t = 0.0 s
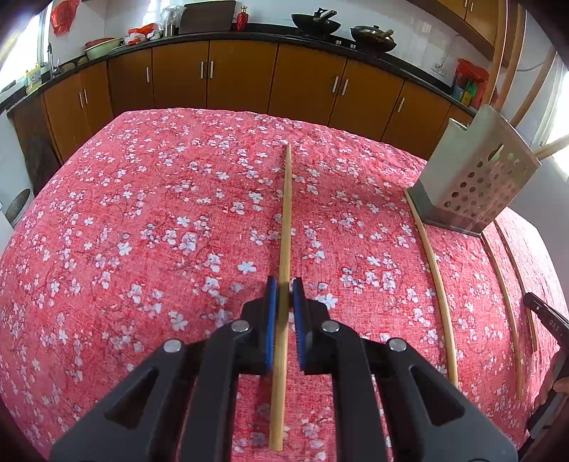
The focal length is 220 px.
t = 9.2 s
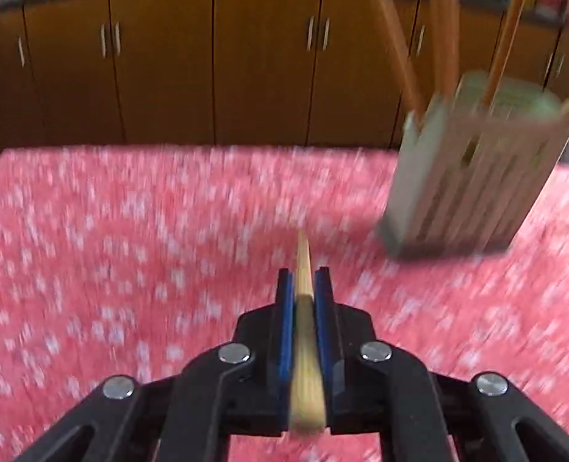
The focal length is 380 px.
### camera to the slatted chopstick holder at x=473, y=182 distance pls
That's 24.4 cm.

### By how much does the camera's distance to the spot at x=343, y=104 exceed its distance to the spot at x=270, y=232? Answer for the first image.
Estimated 92.9 cm.

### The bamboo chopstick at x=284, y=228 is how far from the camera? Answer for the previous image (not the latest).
The bamboo chopstick at x=284, y=228 sits about 15.5 cm away.

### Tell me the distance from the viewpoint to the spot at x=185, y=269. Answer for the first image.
12.4 cm.

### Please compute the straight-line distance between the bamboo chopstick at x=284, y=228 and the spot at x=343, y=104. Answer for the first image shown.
About 123.5 cm.

